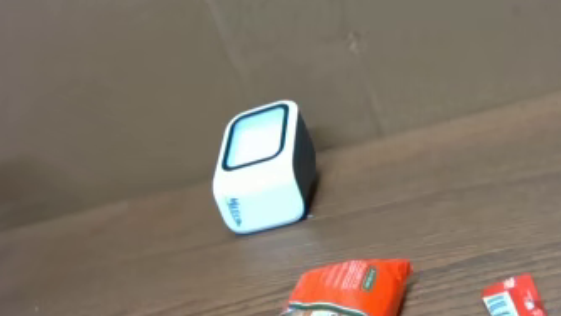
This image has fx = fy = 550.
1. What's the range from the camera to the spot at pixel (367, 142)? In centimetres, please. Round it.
65 centimetres
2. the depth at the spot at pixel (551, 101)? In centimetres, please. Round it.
54 centimetres
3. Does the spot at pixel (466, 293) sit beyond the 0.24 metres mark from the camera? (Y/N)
Y
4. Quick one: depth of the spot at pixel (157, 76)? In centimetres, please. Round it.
71 centimetres
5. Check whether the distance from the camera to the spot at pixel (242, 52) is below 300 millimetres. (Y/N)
N
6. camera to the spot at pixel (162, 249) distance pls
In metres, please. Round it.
0.62 metres
